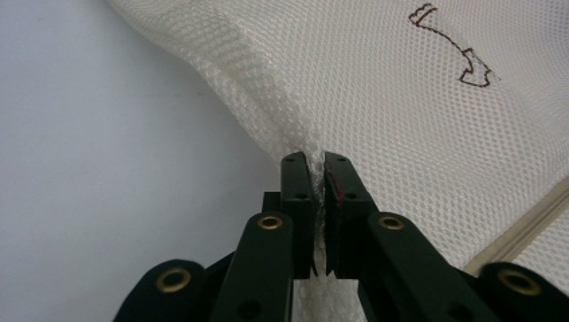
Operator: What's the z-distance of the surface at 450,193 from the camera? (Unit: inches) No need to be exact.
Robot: 7 in.
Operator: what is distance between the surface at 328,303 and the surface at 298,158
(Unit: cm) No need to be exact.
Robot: 5 cm.
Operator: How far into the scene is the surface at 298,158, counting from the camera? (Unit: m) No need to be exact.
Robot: 0.11 m.
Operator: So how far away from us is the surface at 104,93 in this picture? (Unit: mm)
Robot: 179 mm.
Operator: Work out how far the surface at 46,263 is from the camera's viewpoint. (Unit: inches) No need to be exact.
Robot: 5 in.
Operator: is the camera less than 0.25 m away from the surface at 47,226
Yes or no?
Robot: Yes.
